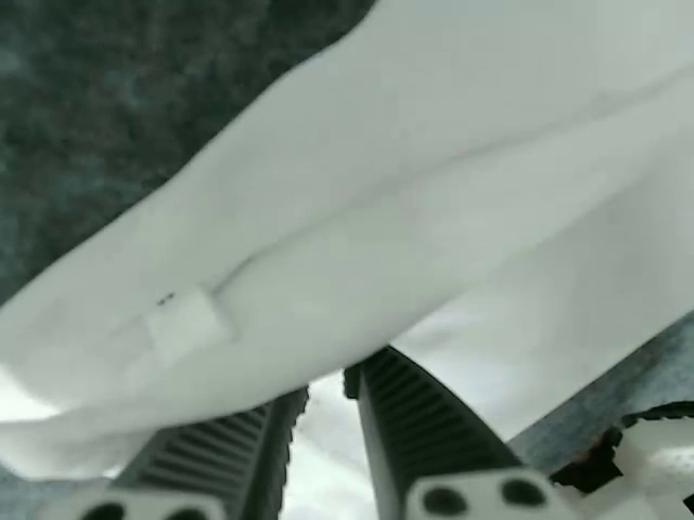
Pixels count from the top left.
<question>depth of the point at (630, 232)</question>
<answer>5.2 inches</answer>
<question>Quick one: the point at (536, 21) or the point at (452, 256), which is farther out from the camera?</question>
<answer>the point at (452, 256)</answer>
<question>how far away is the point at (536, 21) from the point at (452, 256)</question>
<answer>2.5 inches</answer>
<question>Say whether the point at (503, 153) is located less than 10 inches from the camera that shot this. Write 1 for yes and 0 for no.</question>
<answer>1</answer>
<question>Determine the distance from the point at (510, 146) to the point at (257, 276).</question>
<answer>2.9 inches</answer>
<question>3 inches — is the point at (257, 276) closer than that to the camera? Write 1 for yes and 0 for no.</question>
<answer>0</answer>
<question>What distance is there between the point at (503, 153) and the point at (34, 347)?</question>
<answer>4.9 inches</answer>
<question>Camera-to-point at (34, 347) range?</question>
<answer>4.6 inches</answer>
